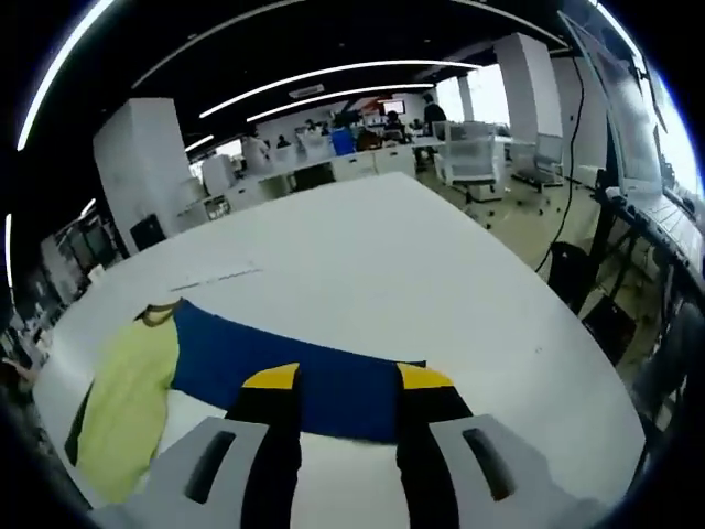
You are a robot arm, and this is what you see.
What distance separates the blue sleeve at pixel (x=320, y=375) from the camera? 0.218 meters.
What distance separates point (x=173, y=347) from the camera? 0.283 meters.
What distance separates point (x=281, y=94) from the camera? 4.641 meters.
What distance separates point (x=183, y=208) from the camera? 2.196 meters.
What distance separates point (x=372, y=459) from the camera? 0.137 meters.
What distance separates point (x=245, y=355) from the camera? 0.257 meters.
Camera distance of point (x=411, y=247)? 0.392 meters.
